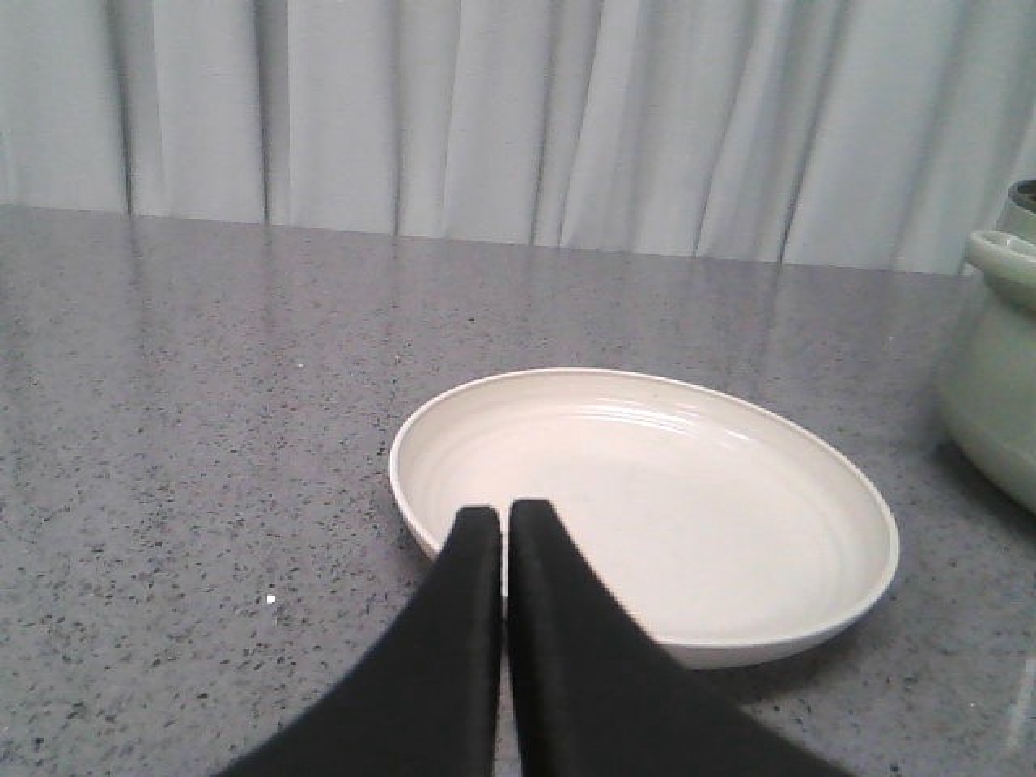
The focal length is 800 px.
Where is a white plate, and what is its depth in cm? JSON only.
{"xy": [732, 530], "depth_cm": 32.7}
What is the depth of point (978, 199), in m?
0.77
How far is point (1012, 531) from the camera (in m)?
0.36
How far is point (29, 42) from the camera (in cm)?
68.2
